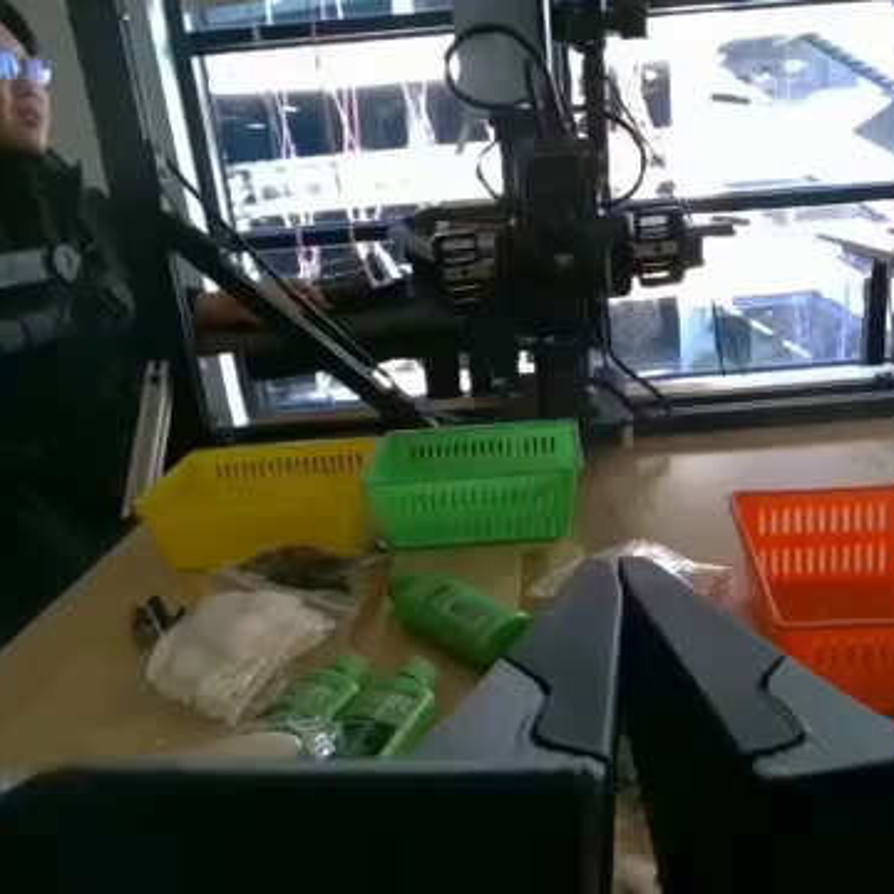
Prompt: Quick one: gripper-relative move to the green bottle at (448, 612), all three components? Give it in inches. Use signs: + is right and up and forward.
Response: [-2.6, -7.3, 11.2]

